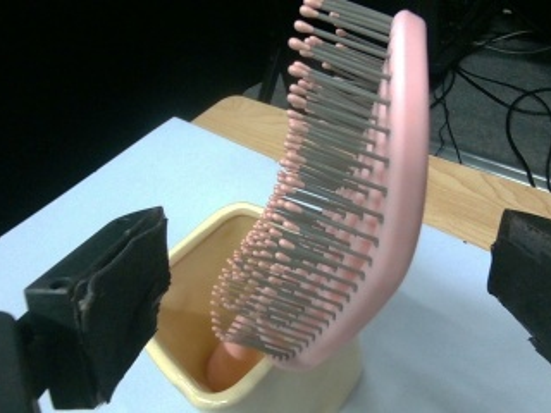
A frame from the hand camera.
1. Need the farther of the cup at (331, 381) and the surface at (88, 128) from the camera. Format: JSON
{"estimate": "surface at (88, 128)"}
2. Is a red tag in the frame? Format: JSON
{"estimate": false}
